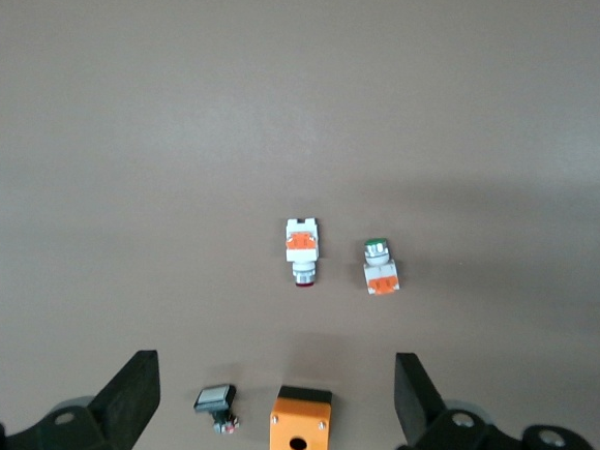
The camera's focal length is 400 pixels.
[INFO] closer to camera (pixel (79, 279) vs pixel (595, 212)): pixel (595, 212)
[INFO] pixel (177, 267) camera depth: 54.1 centimeters
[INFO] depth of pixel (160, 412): 58.0 centimeters
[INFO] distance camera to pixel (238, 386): 55.5 centimeters
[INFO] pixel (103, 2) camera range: 50.0 centimeters
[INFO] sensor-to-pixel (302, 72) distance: 47.8 centimeters
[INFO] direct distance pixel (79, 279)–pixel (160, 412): 22.4 centimeters
